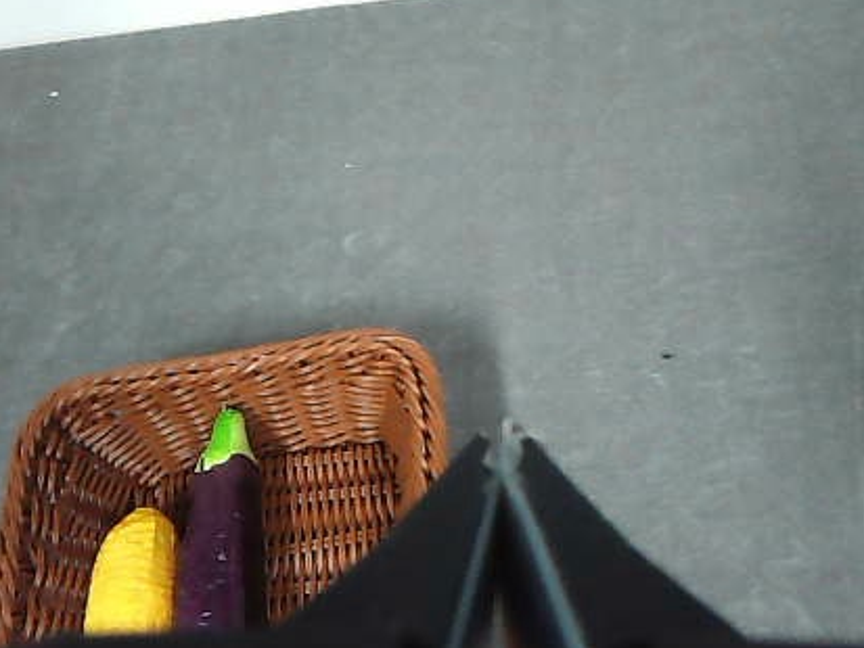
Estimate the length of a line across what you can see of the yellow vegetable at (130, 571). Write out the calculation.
Physical size ≈ 3.5 cm
Edges: (92, 570), (174, 574)
Size in pixels = √((174 - 92)² + (574 - 570)²) = 82 px
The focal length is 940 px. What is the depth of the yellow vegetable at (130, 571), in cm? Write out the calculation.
Depth = focal length · physical size / size in pixels = 940 · 3.5 / 82 = 40.1 cm
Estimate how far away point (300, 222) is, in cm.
54.7
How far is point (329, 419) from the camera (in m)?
0.455
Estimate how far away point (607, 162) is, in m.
0.542
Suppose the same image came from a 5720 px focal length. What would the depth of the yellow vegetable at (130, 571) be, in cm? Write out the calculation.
Depth = focal length · physical size / size in pixels = 5720 · 3.5 / 82 = 244.1 cm
